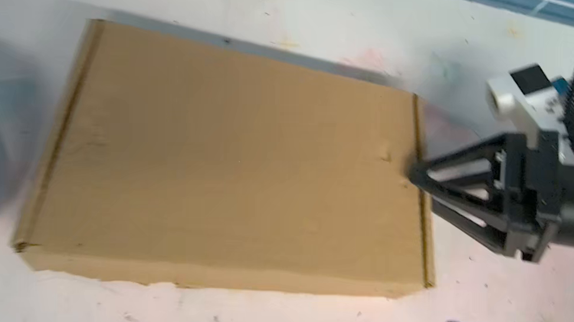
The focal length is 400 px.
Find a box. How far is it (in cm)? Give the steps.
Pixel: (225, 162)
Edge pixels: (48, 141), (429, 201)
Apparent size = sqrt((429 - 48)**2 + (201 - 141)**2) = 386 px
Physical size ~ 28.3 cm
Depth = focal length * physical size / apparent size = 400 * 28.3 / 386 = 29.3 cm
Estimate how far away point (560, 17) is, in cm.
64.1
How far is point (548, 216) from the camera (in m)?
0.258
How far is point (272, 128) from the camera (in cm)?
31.2
